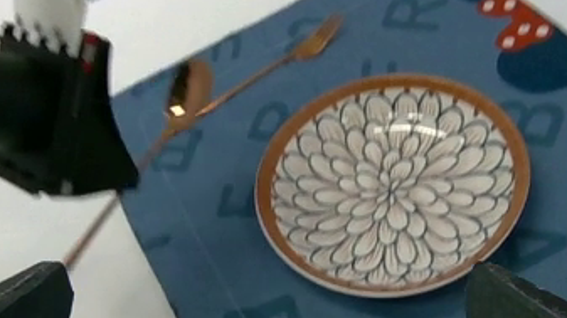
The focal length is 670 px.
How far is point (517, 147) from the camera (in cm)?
48.8
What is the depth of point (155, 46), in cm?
73.0
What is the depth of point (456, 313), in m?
0.456
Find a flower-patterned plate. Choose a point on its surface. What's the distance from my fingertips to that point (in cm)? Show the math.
Where the fingertips would meet: at (263, 274), depth ≈ 14.9 cm
Flower-patterned plate: at (394, 182), depth ≈ 53.0 cm
Ahead = object depth - fingertip depth = 53.0 - 14.9 = 38.1 cm
Right of the fingertips ≈ 10.4 cm
Down from the fingertips ≈ -2.0 cm
Total distance = √(ahead² + right² + down²) = √(38.1² + 10.4² + (-2.0)²) = 39.5 cm
